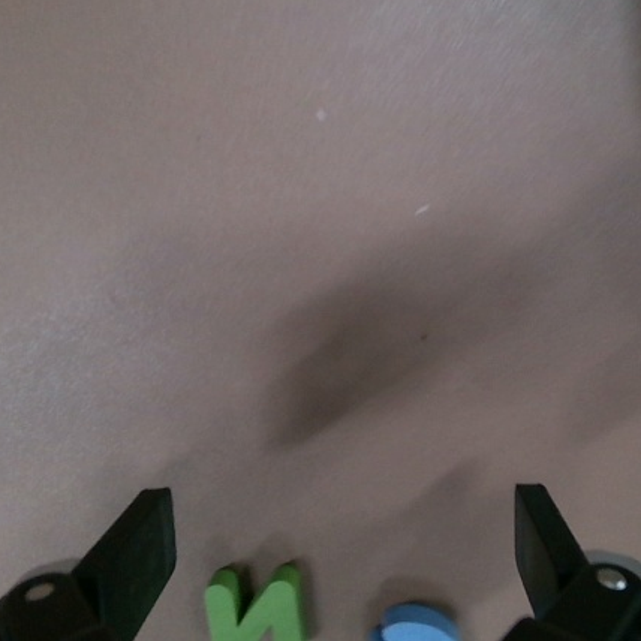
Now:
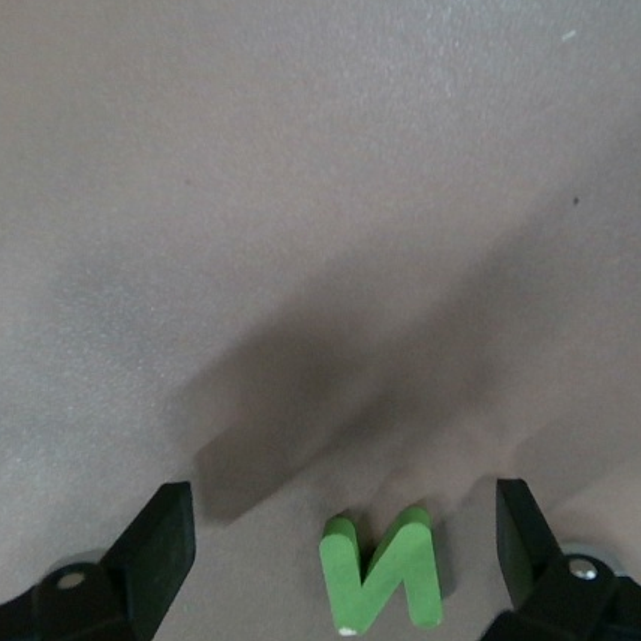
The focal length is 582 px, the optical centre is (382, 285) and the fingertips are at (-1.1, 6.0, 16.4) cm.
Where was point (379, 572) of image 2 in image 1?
[252, 618]
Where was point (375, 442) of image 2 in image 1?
[257, 511]
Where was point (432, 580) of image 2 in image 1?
[294, 627]
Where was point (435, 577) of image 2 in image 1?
[297, 625]
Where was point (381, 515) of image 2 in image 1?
[259, 570]
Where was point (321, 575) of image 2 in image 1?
[206, 616]
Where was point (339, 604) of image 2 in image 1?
[218, 638]
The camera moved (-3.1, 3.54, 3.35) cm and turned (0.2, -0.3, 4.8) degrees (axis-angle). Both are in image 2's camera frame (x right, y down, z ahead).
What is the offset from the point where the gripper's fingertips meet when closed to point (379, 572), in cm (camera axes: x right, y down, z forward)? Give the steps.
Same point in image 1: (252, 618)
Lens distortion: small
Corrected for the turn = (252, 618) rotated by (-0.2, 0.3, -4.8) degrees = (283, 630)
Shift in x = 283 - 379 = -96 px
Pixels from centre = 283 - 382 = -99 px
Depth = (focal length × move right - pixels from centre × move ahead) / shift = (582 × (-3.1) - (-99) × 3.35) / (-96) = (-1804.2 - (-331.65)) / (-96) = -1472.55 / (-96) = 15.3 cm
Right of the camera = (x - centre x) × depth / focal length = (379 - 382) × 15.3 / 582 = -0.1 cm
Down from the camera = (y - centre y) × depth / focal length = (572 - 285) × 15.3 / 582 = 7.5 cm
From the fingertips = (right, down, depth) - fingertips = (-0.1, 7.5, 15.3) - (-1.1, 6.0, 16.4) = (1.0, 1.5, -1.1) cm
Between the fingers? maybe
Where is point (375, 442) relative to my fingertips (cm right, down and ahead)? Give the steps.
Same point in image 1: (257, 511)
Lens distortion: small
Corrected for the turn = (257, 511) rotated by (-0.2, 0.3, -4.8) degrees = (279, 523)
Shift in x = 279 - 375 = -96 px
Pixels from centre = 279 - 382 = -103 px
Depth = (focal length × move right - pixels from centre × move ahead) / shift = (582 × (-3.1) - (-103) × 3.35) / (-96) = (-1804.2 - (-345.05)) / (-96) = -1459.15 / (-96) = 15.2 cm
Right of the camera = (x - centre x) × depth / focal length = (375 - 382) × 15.2 / 582 = -0.2 cm
Down from the camera = (y - centre y) × depth / focal length = (442 - 285) × 15.2 / 582 = 4.1 cm
From the fingertips = (right, down, depth) - fingertips = (-0.2, 4.1, 15.2) - (-1.1, 6.0, 16.4) = (0.9, -1.9, -1.2) cm
Between the fingers? no
